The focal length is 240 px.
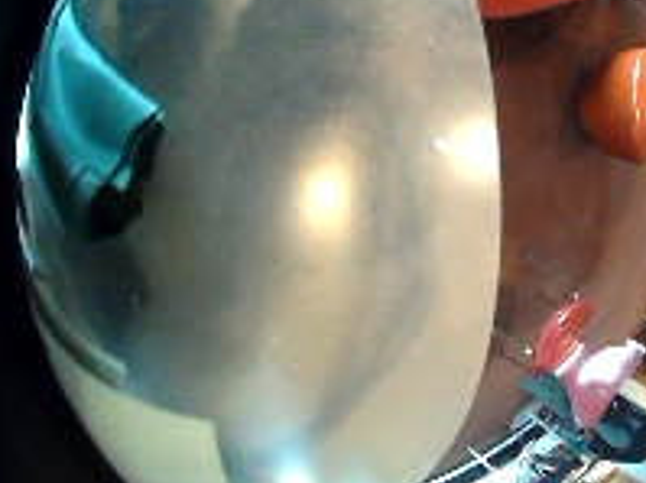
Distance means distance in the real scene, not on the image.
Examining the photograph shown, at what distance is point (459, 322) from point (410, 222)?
0.175 feet

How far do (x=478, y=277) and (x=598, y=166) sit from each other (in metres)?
1.860

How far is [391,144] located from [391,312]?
0.056 metres

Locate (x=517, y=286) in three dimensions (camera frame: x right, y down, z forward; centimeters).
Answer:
(104.5, 32.3, 109.0)

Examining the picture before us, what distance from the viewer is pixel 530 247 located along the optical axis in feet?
3.272

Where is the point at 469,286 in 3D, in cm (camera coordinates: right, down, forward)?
(5.4, 2.0, 8.4)

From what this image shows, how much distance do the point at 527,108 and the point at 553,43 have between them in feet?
1.448

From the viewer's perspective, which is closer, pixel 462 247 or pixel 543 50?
pixel 462 247

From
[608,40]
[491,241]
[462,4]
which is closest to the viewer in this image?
[462,4]

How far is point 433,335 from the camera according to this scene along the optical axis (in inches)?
3.59

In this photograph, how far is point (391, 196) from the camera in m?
0.068

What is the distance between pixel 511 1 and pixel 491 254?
94.2 cm

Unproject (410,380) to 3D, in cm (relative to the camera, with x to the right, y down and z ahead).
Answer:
(3.2, 6.3, 10.1)

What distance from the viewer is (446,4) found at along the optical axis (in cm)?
4.4

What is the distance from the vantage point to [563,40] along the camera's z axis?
20.48 inches

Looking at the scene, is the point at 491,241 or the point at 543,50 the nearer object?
the point at 491,241

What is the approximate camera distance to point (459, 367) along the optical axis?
0.103 meters

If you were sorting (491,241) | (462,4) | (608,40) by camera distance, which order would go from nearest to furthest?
(462,4)
(491,241)
(608,40)

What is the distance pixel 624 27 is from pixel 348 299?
2.603 metres

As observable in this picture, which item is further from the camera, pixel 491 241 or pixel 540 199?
pixel 540 199

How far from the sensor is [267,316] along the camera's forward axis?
81mm

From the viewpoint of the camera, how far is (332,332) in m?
0.085

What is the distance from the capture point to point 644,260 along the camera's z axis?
1.360 m
